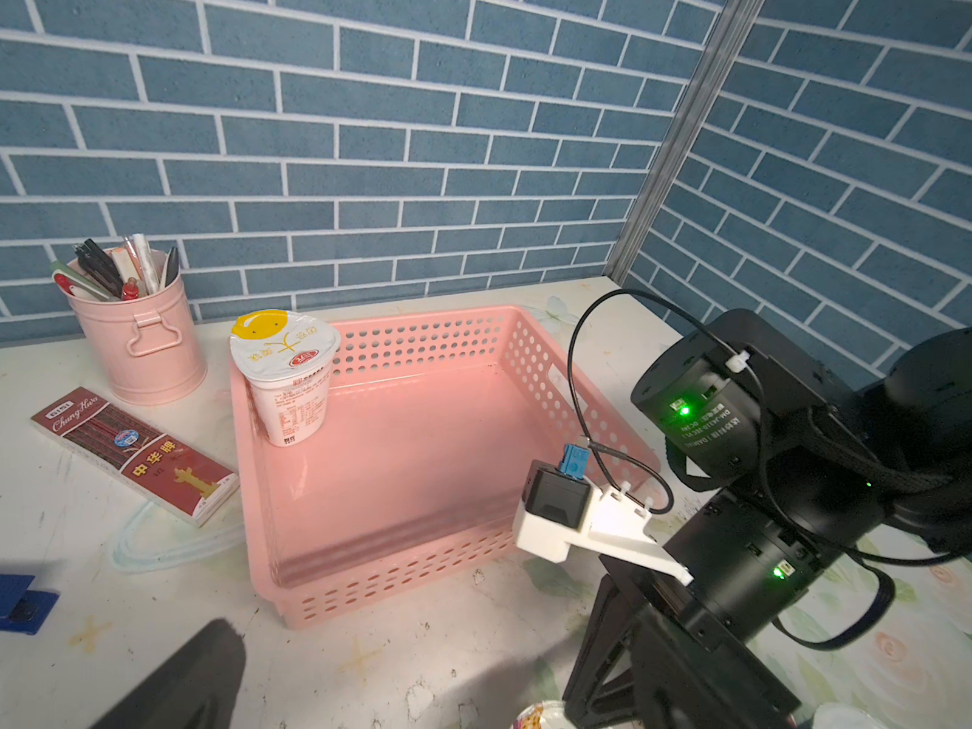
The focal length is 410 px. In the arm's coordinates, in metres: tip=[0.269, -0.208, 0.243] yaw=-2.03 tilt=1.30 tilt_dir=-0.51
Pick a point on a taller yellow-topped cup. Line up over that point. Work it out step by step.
Taller yellow-topped cup: pixel (284, 379)
Going straight down, the gripper lands: below the image
Offset right in the image ≈ -0.098 m
Offset up in the image ≈ 0.217 m
Image right, in the arm's axes = (cos(yaw), sin(yaw)) = (cos(-2.03), sin(-2.03)) = (-0.443, -0.896)
Image up, in the arm's axes = (-sin(yaw), cos(yaw)) = (0.896, -0.443)
Move = offset right × image right + offset up × image up = -0.098 × (-0.443, -0.896) + 0.217 × (0.896, -0.443) = (0.238, -0.008) m
New position = tip + move = (0.269, -0.208) + (0.238, -0.008) = (0.507, -0.216) m
Length of the move = √(0.238² + (-0.008)²) = 0.238 m
Already lined up (within 0.02 m)? 0.238 ≥ 0.02, so no
